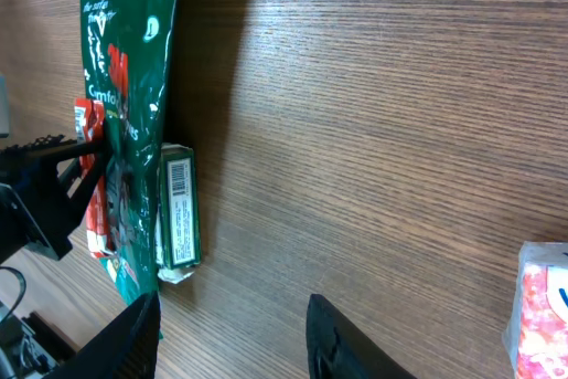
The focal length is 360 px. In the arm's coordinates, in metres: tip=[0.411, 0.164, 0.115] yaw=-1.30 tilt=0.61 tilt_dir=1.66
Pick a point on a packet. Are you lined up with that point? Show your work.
Packet: pixel (127, 20)
Going straight down, the gripper lands at: (365, 184)
Error right in the image ~ -0.149 m
Error up in the image ~ 0.087 m
Image right, in the arm's axes = (cos(yaw), sin(yaw)) = (cos(-1.30), sin(-1.30)) = (0.267, -0.964)
Image up, in the arm's axes = (-sin(yaw), cos(yaw)) = (0.964, 0.267)
Move = error right * image right + error up * image up = -0.149 * (0.267, -0.964) + 0.087 * (0.964, 0.267) = (0.044, 0.167) m
Target = tip + move = (0.411, 0.164) + (0.044, 0.167) = (0.455, 0.331) m
Length of the move = sqrt(0.044**2 + 0.167**2) = 0.173 m
Lined up (within 0.02 m)? 0.173 >= 0.02, so no
